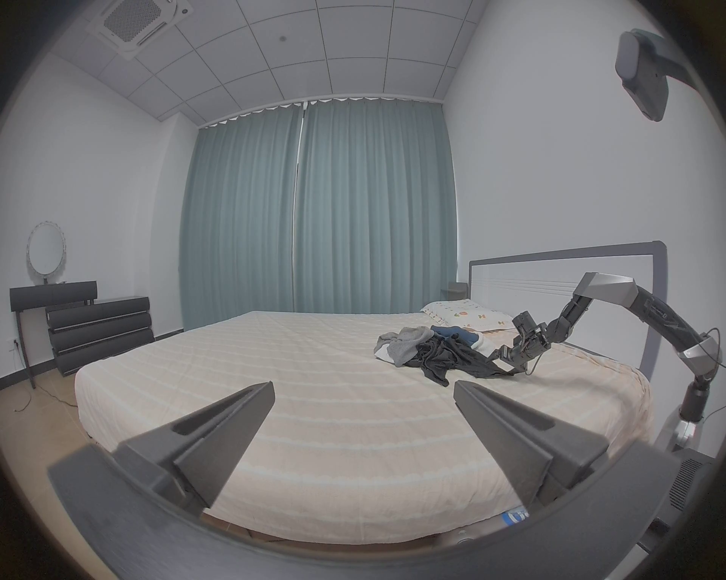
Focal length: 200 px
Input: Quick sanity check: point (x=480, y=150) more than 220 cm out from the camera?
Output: No
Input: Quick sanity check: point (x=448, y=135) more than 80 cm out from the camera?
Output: Yes
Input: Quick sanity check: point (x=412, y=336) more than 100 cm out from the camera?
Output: No
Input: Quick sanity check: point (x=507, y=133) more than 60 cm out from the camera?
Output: Yes
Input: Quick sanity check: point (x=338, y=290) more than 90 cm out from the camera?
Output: Yes
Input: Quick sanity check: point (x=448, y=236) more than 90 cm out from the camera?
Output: Yes
